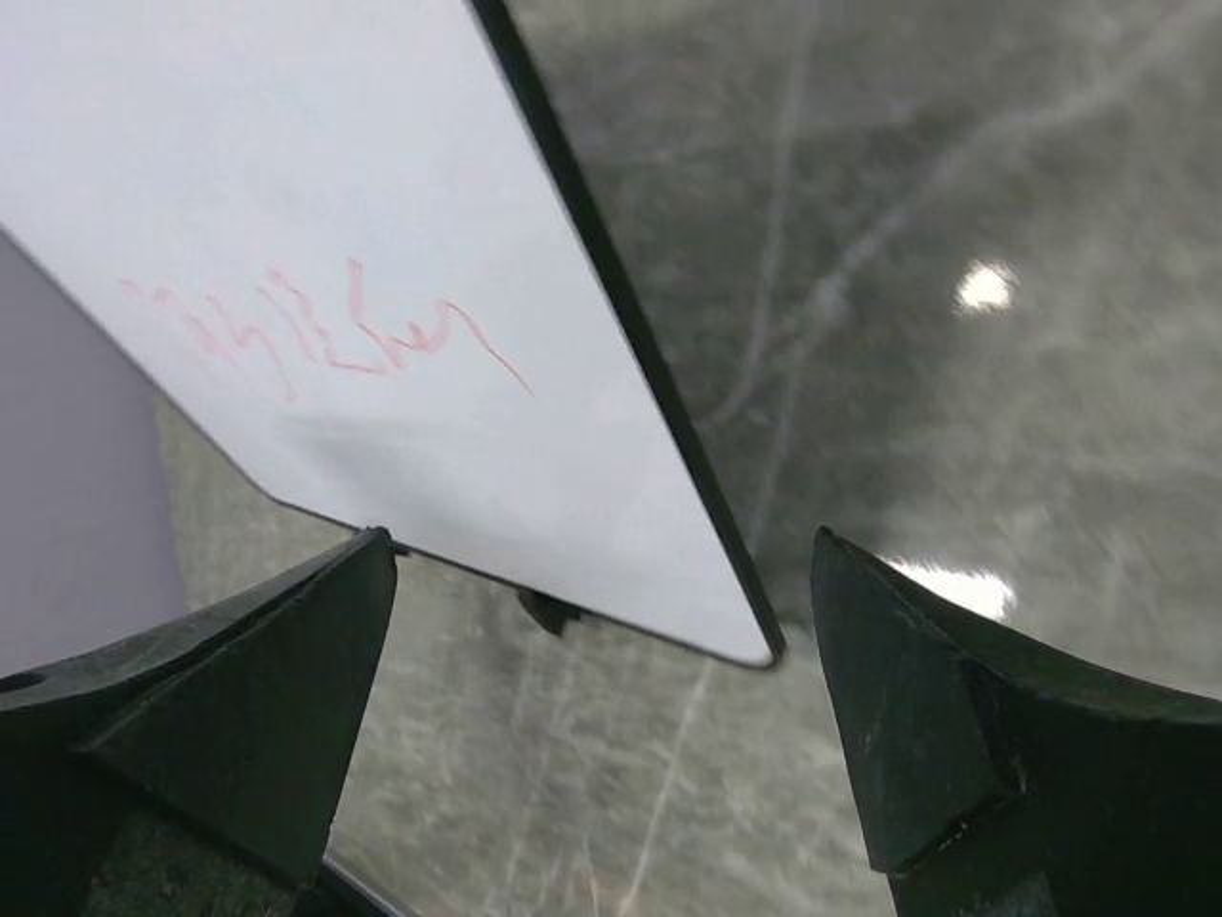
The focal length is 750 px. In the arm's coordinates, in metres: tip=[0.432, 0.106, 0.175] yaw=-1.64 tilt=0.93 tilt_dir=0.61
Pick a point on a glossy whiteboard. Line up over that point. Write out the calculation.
Glossy whiteboard: at (298, 201)
Where the gripper would land: (907, 437)
Gap right in the image ~ -0.126 m
Gap up in the image ~ 0.077 m
Image right, in the arm's axes = (cos(yaw), sin(yaw)) = (cos(-1.64), sin(-1.64)) = (-0.069, -0.998)
Image up, in the arm's axes = (-sin(yaw), cos(yaw)) = (0.998, -0.069)
Move = gap right * image right + gap up * image up = -0.126 * (-0.069, -0.998) + 0.077 * (0.998, -0.069) = (0.086, 0.120) m
Goal = tip + move = (0.432, 0.106) + (0.086, 0.120) = (0.518, 0.226) m
Length of the move = sqrt(0.086**2 + 0.120**2) = 0.148 m
Lined up already (within 0.02 m)? 0.148 >= 0.02, so no
